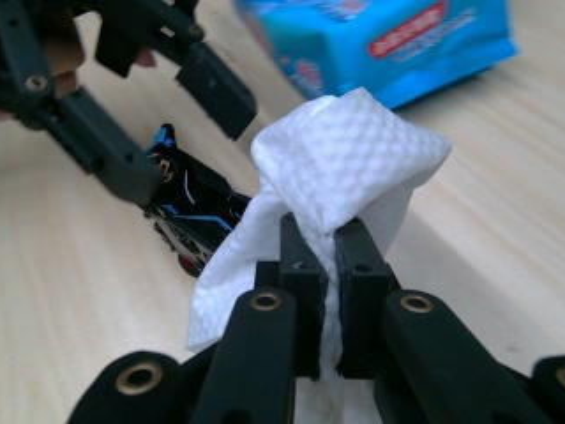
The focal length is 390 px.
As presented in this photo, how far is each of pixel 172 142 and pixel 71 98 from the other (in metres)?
0.043

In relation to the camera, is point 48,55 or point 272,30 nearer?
point 48,55

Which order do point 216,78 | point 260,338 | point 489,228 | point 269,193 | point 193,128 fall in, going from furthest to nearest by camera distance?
point 193,128 → point 489,228 → point 216,78 → point 269,193 → point 260,338

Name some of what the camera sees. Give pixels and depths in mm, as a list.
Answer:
- crumpled white wipe (346, 151): 91 mm

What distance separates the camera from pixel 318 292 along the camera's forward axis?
74 millimetres

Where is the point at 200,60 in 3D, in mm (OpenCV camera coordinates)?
(-35, -65, 165)

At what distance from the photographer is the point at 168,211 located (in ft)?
0.505

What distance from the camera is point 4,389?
17.7cm

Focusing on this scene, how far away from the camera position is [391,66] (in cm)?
21.0

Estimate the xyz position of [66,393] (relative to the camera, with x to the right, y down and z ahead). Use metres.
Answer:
(-0.098, 0.082, 0.172)

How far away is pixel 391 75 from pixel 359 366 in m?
0.178

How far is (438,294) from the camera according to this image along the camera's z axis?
0.562ft

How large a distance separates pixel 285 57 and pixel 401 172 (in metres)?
0.182

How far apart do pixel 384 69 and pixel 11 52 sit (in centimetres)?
16.9

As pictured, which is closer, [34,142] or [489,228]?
[489,228]

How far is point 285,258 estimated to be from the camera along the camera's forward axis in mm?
78

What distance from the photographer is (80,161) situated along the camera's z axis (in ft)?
0.438

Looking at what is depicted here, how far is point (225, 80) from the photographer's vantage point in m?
0.164
